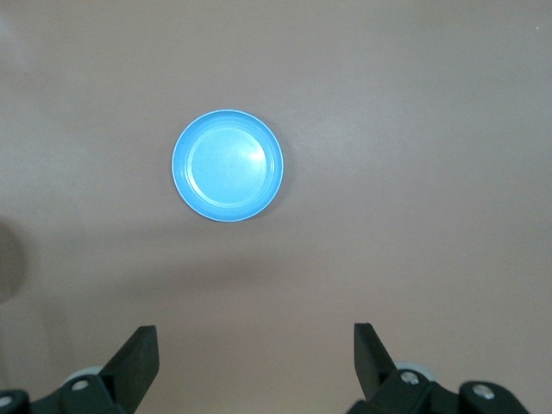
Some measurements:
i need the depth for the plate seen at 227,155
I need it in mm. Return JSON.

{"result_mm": 600}

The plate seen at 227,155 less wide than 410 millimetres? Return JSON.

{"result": true}

